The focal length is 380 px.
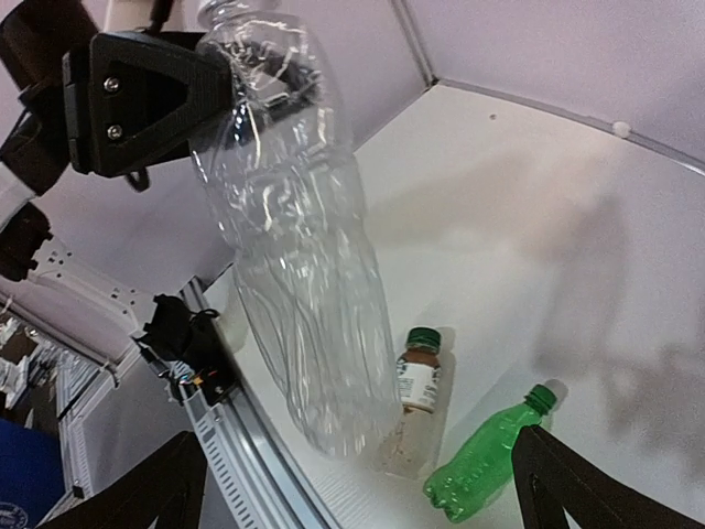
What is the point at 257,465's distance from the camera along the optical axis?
45.5 cm

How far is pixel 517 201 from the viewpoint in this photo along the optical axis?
519mm

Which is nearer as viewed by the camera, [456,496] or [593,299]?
[456,496]

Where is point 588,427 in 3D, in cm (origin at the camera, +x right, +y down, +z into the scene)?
(24.6, 17.2, 31.6)

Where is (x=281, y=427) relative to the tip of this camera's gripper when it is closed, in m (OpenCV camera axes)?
(-0.101, 0.172, 0.384)

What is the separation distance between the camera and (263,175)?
0.122m

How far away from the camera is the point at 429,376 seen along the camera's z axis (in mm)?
390

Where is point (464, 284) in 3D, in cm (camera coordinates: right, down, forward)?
(14.6, 2.9, 48.4)

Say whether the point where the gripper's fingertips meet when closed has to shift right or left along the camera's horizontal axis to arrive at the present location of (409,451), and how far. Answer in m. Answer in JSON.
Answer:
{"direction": "right", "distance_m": 0.055}

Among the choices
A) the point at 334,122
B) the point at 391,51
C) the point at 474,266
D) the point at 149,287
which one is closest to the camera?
the point at 334,122

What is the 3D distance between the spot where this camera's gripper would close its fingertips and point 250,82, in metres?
0.119

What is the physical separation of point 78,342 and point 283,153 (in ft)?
2.664

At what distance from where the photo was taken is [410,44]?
0.775m

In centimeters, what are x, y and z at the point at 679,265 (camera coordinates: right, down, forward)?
(40.9, 0.2, 35.0)

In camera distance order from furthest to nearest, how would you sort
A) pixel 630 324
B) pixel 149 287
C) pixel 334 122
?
1. pixel 149 287
2. pixel 630 324
3. pixel 334 122

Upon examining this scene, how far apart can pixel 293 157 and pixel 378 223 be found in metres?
0.501

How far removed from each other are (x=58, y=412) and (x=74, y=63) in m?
1.049

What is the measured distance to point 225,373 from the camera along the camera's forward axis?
1.837 feet

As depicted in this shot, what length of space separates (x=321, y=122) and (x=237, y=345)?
54.7cm

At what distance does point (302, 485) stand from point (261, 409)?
0.439 feet

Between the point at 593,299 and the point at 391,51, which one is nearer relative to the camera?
the point at 593,299

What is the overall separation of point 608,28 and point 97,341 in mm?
1119

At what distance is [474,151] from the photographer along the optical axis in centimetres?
61.6

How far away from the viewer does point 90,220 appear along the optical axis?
58.3 centimetres

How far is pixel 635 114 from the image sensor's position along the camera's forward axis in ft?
1.540

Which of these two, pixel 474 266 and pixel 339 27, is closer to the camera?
pixel 474 266

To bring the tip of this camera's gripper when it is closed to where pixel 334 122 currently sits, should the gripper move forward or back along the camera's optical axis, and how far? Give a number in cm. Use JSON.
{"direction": "forward", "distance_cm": 2.8}
